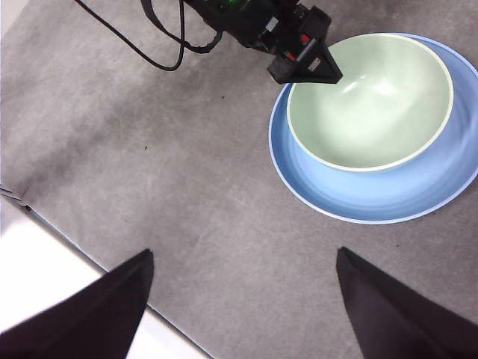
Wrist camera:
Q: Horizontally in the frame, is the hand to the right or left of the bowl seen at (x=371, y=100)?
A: left
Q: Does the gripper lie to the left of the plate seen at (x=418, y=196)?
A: yes
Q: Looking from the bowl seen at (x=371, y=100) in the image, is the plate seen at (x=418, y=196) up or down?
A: down
